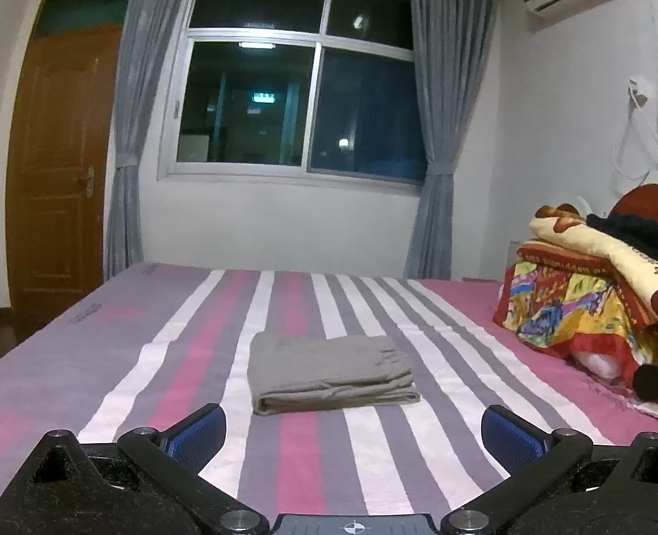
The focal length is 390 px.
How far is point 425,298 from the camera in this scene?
1409mm

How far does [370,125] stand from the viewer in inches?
92.04

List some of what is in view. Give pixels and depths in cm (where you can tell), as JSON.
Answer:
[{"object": "wooden door", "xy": [58, 173], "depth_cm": 206.0}, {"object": "curtained window", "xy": [298, 105]}, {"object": "striped bed", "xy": [95, 371], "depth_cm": 68.5}]

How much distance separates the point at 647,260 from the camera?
73.9 cm

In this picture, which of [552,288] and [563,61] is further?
[563,61]

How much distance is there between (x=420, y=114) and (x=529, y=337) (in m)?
1.724

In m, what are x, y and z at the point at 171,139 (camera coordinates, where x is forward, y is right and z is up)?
(2.183, -0.977, 0.810)

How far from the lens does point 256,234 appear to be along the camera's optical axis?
231.4 cm

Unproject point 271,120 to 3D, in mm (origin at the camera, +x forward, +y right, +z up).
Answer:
(2288, -362, 917)

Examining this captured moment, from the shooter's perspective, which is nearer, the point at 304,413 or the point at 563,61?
the point at 304,413

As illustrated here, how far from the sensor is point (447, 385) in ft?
2.395

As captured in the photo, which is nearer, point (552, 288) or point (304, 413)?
point (304, 413)

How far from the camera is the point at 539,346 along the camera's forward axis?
97.2 centimetres

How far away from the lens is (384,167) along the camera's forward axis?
94.06 inches

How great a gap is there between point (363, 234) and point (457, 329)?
137.8 cm

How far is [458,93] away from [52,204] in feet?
8.977

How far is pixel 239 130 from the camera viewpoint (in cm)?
227.2

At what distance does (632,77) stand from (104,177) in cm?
285.7
